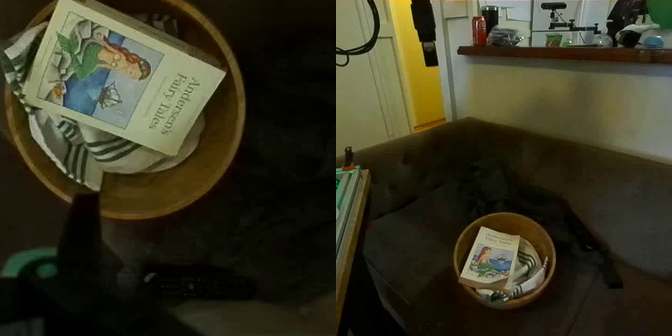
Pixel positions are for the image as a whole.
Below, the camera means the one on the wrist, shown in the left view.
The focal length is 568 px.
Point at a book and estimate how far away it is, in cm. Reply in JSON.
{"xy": [124, 73], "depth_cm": 63.5}
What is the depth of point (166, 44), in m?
0.618
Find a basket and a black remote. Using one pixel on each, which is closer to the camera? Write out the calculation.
Basket: at (237, 108), depth ≈ 63.2 cm
Black remote: at (197, 284), depth ≈ 87.1 cm
Comparison: 63.2 < 87.1
Answer: basket
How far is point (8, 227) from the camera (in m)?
0.871
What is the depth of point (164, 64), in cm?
63.0
